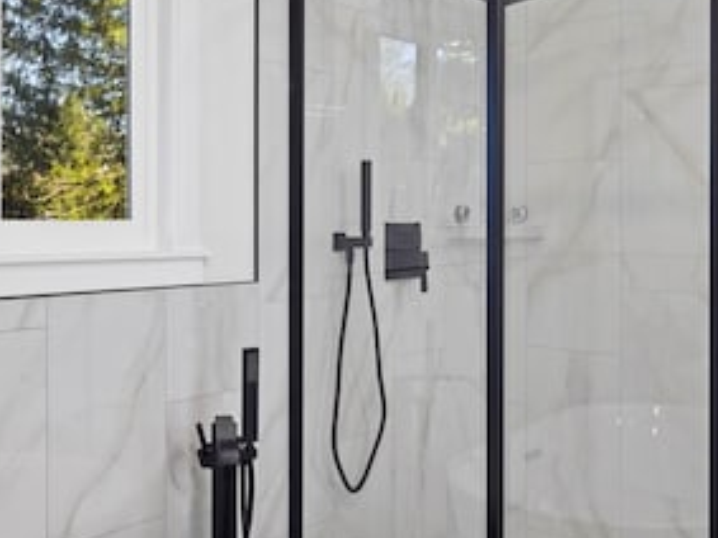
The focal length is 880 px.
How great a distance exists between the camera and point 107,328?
194cm

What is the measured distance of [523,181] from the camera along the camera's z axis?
2083mm

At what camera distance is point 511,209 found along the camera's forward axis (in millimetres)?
2100

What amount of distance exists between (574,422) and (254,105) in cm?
114

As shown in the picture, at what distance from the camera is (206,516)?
7.21 feet

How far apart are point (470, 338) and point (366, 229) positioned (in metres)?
0.45

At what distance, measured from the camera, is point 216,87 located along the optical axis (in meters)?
2.24

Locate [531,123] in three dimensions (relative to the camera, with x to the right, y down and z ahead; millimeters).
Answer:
(385, -333, 2077)

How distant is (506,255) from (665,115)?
45 centimetres

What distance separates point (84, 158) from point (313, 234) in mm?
705

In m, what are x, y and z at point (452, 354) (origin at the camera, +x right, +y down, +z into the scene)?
(0.24, 0.22, 2.33)

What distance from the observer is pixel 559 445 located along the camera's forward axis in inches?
82.2

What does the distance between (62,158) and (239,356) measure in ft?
2.27

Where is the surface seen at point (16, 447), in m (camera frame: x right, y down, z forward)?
(-0.72, 0.38, 1.76)

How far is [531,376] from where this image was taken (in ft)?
6.89

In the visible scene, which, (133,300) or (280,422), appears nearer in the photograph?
(133,300)

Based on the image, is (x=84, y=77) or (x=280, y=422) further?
(x=280, y=422)

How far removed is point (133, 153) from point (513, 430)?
1.14 meters

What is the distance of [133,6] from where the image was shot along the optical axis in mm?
2138

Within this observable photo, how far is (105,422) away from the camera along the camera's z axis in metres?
1.94

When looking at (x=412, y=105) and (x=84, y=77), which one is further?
(x=412, y=105)
